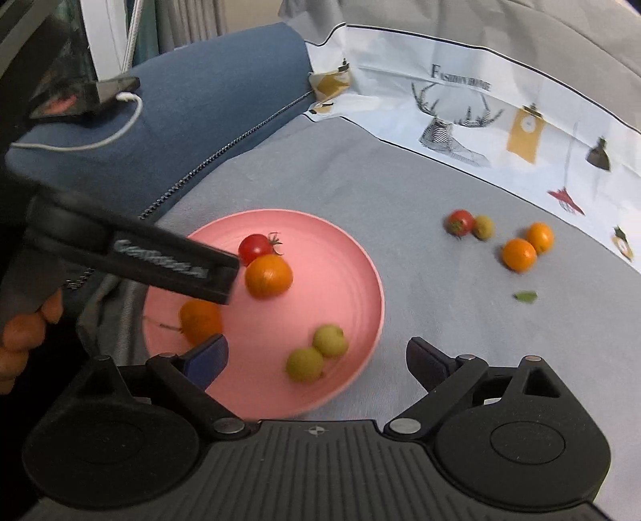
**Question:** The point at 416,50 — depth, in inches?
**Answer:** 16.9

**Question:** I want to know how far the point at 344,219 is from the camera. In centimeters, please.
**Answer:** 32.7

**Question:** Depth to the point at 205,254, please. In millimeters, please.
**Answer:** 111

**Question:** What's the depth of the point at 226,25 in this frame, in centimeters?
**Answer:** 71.3

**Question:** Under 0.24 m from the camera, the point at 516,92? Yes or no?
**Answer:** no

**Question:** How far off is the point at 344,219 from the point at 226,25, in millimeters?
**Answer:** 909

